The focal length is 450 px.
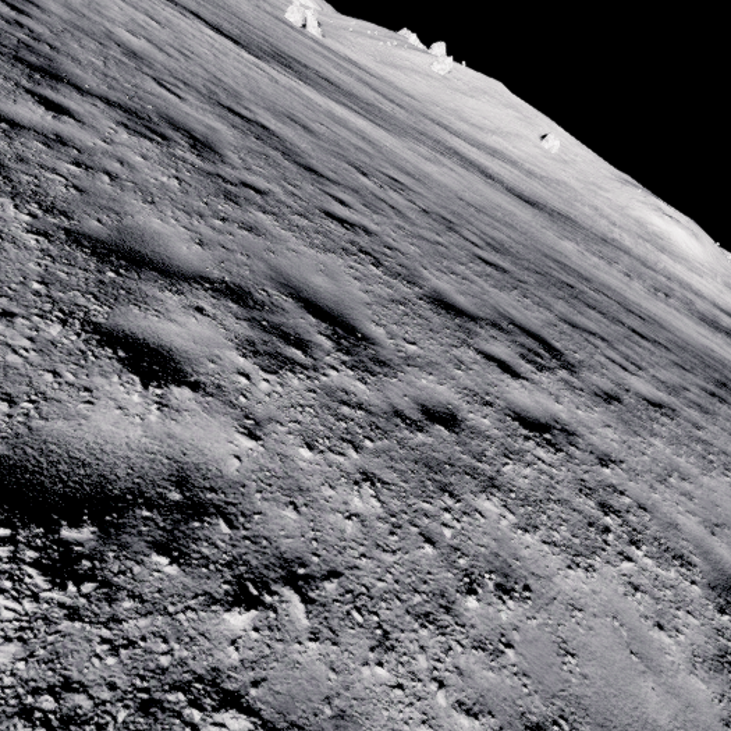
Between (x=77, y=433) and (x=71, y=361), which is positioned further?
(x=71, y=361)

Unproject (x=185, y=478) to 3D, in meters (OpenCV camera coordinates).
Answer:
(-0.87, 0.55, 2.08)

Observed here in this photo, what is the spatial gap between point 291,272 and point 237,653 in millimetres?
3571

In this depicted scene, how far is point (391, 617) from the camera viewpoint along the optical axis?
2.09m

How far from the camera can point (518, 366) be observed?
569 centimetres

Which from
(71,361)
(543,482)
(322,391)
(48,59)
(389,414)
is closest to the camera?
(71,361)

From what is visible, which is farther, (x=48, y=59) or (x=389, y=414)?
(x=48, y=59)

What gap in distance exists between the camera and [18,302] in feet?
7.79

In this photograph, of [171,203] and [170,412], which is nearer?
[170,412]

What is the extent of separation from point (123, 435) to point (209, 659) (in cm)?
109

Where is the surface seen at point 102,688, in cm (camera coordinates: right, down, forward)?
(-84, 103, 133)

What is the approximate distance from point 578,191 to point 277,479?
75.5 metres

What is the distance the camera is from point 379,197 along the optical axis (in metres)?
9.44

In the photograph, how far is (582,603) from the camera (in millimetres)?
2870

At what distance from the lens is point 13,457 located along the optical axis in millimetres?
1729

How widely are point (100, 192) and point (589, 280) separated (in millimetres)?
15021

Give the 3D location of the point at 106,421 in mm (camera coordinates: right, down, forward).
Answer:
(-1267, 275, 2091)

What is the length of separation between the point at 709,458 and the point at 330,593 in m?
6.87

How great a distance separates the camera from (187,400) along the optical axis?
247 centimetres

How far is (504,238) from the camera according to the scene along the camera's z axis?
13.4 metres

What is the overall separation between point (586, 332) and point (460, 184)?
38.9 feet

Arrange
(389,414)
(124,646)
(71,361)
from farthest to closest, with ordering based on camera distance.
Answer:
(389,414) → (71,361) → (124,646)

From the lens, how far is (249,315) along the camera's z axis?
351 cm
